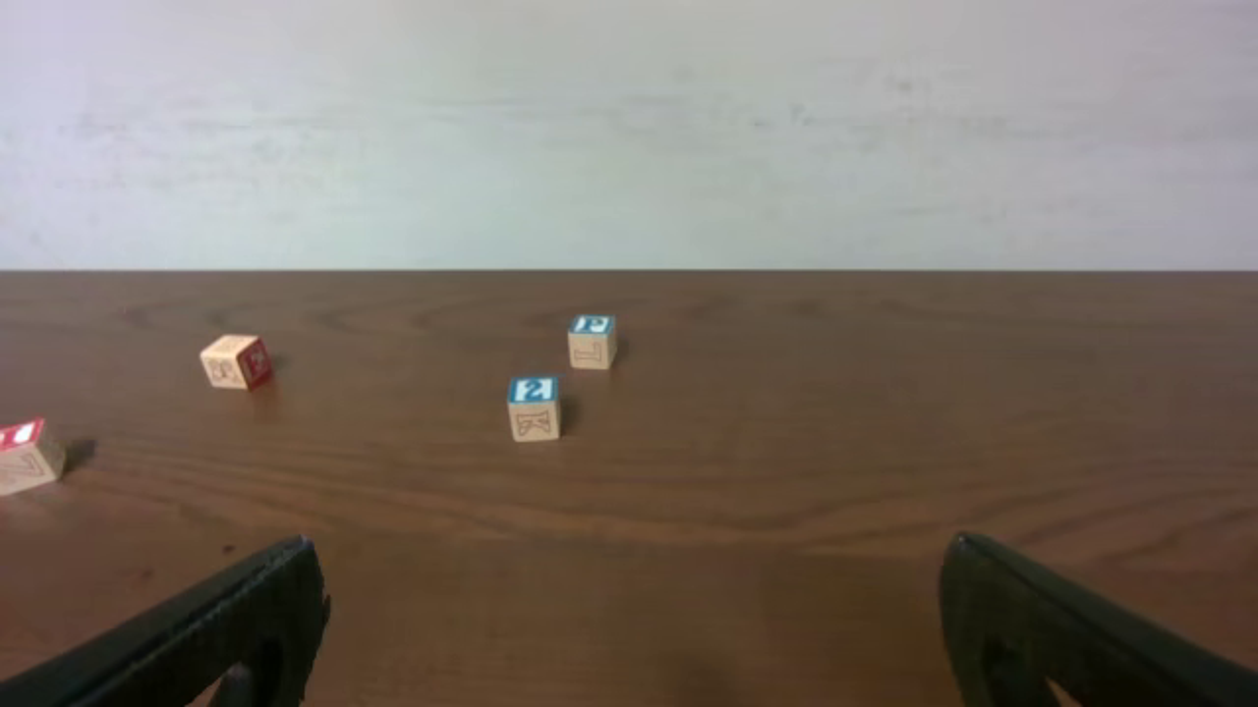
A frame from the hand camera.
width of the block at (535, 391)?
30 mm.
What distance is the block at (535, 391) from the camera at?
402 mm.
